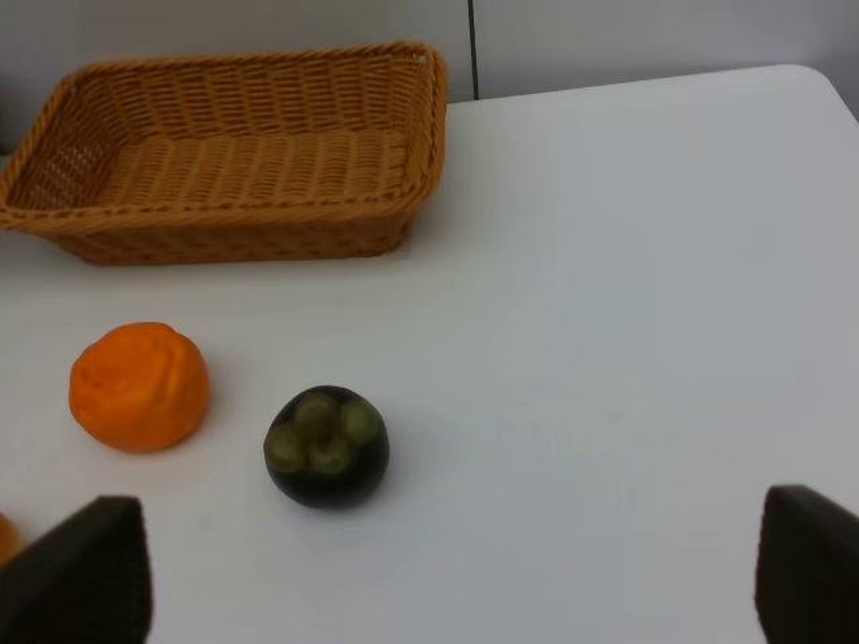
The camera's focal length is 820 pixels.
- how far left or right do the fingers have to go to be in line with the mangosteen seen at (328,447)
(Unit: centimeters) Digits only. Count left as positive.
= 4
